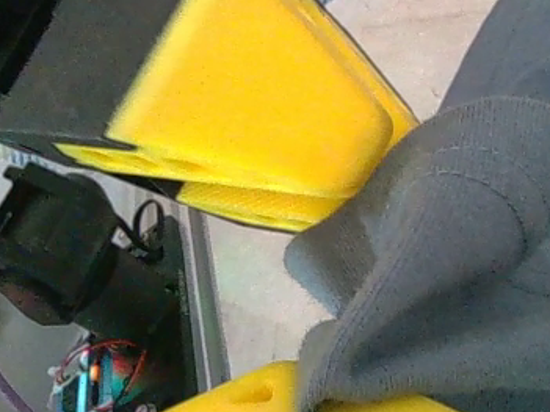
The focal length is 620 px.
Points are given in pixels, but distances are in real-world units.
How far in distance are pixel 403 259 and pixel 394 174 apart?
2.0 cm

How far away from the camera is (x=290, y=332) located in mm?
387

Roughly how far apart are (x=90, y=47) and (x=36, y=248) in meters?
0.309

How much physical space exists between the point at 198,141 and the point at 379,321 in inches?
1.42

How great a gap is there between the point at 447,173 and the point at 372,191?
1.6cm

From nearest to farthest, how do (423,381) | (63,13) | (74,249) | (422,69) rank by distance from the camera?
(423,381) → (63,13) → (74,249) → (422,69)

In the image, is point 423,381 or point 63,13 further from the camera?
point 63,13

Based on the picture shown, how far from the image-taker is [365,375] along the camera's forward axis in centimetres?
7.8

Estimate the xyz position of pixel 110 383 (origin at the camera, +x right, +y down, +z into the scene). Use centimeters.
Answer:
(-11.8, 12.7, 45.5)

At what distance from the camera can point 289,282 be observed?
413 millimetres

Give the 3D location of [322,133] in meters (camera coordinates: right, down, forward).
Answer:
(0.007, -0.011, 0.091)

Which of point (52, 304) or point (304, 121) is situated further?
point (52, 304)

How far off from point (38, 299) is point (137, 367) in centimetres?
9.4

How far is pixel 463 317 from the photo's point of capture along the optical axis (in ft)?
0.294

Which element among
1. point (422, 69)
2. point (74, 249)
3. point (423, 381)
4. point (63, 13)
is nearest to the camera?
point (423, 381)

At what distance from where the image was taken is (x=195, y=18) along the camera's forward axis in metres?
0.087

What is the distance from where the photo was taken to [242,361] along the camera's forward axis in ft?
1.311

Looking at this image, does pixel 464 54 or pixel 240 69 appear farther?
pixel 464 54

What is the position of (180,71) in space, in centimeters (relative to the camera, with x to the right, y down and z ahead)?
(-1.3, -1.9, 8.8)

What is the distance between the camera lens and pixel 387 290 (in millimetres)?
79

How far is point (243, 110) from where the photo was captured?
8.9 cm

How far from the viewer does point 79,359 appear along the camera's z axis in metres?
0.491

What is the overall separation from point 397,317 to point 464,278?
0.013 meters
